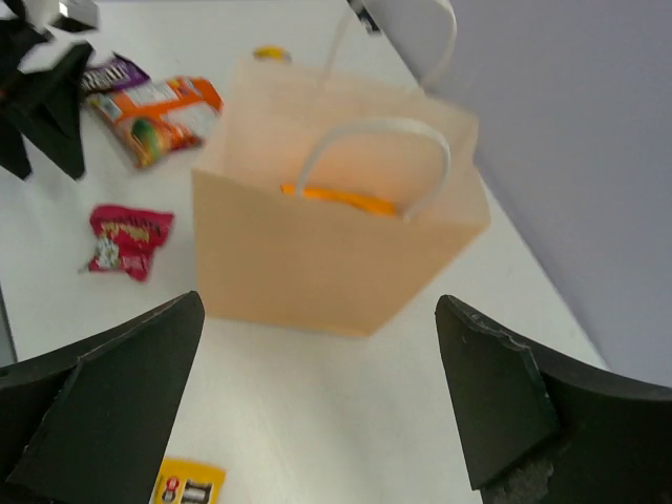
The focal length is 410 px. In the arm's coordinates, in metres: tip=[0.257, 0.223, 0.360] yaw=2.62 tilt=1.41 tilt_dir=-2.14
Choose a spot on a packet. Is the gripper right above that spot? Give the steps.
Packet: at (129, 233)
Going straight down, the gripper lands at: (233, 423)
Offset right in the picture ≈ -0.145 m
Offset up in the picture ≈ 0.194 m
Picture right, in the arm's axes = (cos(yaw), sin(yaw)) = (cos(2.62), sin(2.62)) = (-0.867, 0.498)
Picture up, in the arm's axes = (-sin(yaw), cos(yaw)) = (-0.498, -0.867)
Move = offset right * picture right + offset up * picture up = -0.145 * (-0.867, 0.498) + 0.194 * (-0.498, -0.867) = (0.029, -0.240) m
Target = tip + move = (0.257, 0.223) + (0.029, -0.240) = (0.286, -0.017) m
Distance to move = sqrt(0.029^2 + (-0.240)^2) = 0.242 m
Lined up (within 0.02 m)? 0.242 >= 0.02, so no
